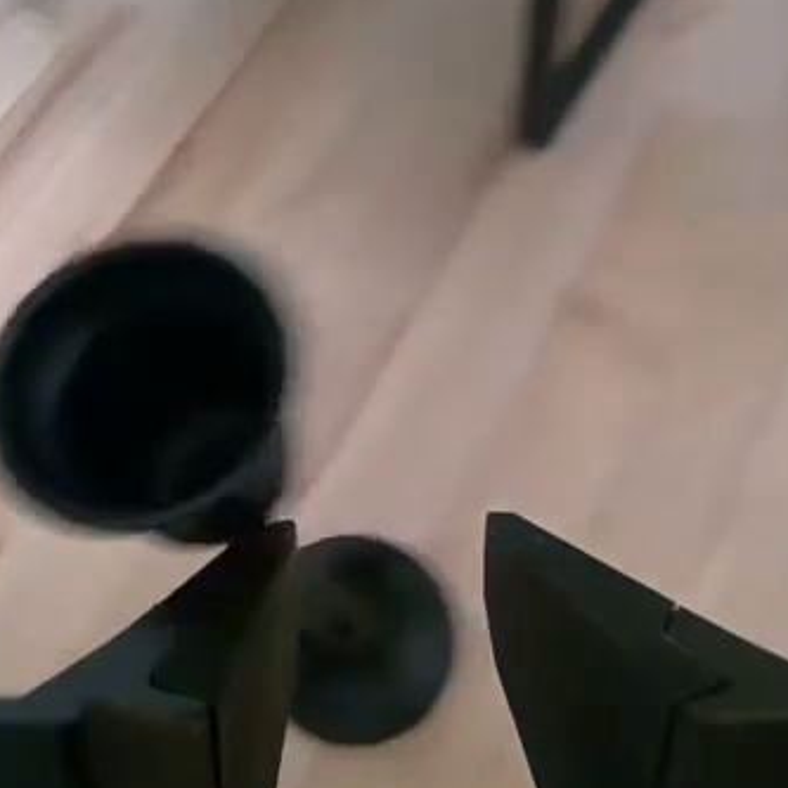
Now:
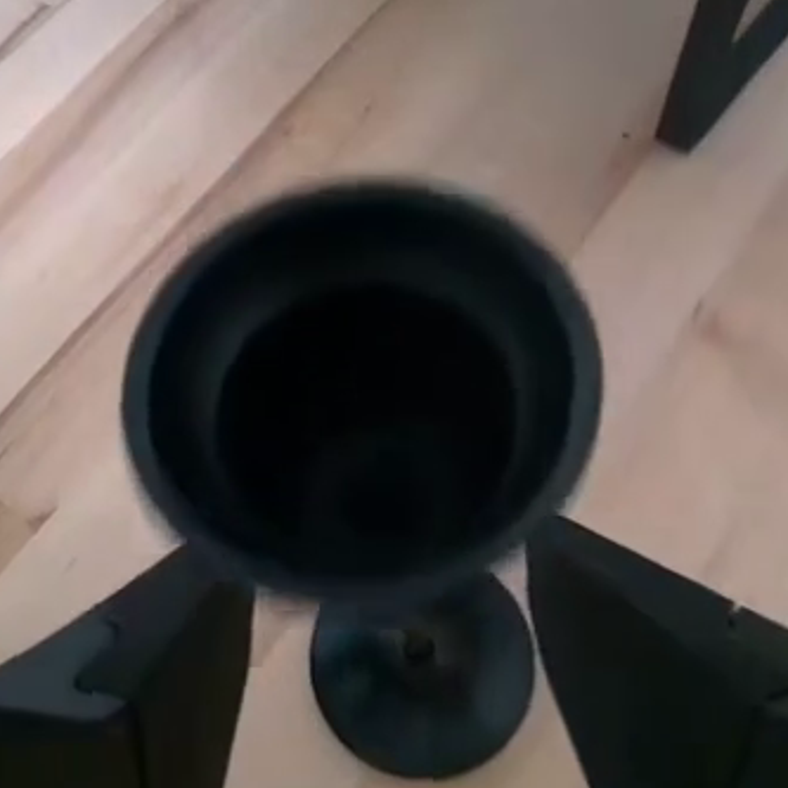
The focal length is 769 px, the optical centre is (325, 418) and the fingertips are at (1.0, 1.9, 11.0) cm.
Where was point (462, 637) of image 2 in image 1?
[378, 610]
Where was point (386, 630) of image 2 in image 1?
[315, 611]
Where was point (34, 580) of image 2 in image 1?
out of view
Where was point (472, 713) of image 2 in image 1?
[395, 680]
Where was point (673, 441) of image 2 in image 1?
[553, 418]
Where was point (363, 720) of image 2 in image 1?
[303, 697]
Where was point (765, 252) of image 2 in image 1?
[618, 235]
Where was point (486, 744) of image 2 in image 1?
[412, 707]
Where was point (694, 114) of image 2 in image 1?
[539, 112]
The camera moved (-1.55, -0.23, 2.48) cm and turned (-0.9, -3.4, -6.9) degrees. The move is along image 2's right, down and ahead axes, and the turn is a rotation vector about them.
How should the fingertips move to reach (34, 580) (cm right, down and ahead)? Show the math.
Same point in image 1: out of view, so can't triangulate
Depth ≈ 27.5 cm
Right of the camera = (x − centre x) × depth ÷ focal length = (34 − 325) × 27.5 ÷ 769 = -10.4 cm
Down from the camera = (y − centre y) × depth ÷ focal length = (580 − 418) × 27.5 ÷ 769 = 5.8 cm
Offset = (right, down, depth) − fingertips = (-10.4, 5.8, 27.5) − (1.0, 1.9, 11.0) = (-11.4, 3.9, 16.5) cm
Between the fingers? no
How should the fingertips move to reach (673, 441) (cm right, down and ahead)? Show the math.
Same point in image 1: (553, 418)
Lens distortion: small
Corrected for the turn = (553, 418) rotated by (0.9, 3.4, 6.9) degrees = (602, 437)
Disparity in x = 602 − 673 = -71 px
Pixels from centre = 602 − 325 = 277 px
Depth = (focal length × move right − pixels from centre × move ahead) ÷ disparity = (769 × (-1.55) − 277 × 2.48) ÷ (-71) = (-1191.95 − 686.96) ÷ (-71) = -1878.91 ÷ (-71) = 26.5 cm
Right of the camera = (x − centre x) × depth ÷ focal length = (673 − 325) × 26.5 ÷ 769 = 12.0 cm
Down from the camera = (y − centre y) × depth ÷ focal length = (441 − 418) × 26.5 ÷ 769 = 0.8 cm
Offset = (right, down, depth) − fingertips = (12.0, 0.8, 26.5) − (1.0, 1.9, 11.0) = (11.0, -1.1, 15.5) cm
Between the fingers? no
